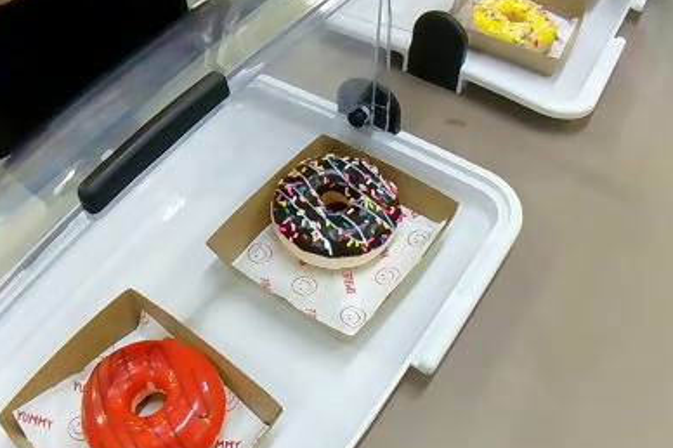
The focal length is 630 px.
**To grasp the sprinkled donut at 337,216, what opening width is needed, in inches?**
4 inches or so.

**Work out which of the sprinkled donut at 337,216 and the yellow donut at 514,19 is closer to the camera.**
The sprinkled donut is nearer.

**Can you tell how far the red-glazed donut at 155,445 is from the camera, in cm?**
I'd estimate 36 centimeters.

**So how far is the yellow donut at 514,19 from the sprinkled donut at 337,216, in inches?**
Approximately 13 inches.

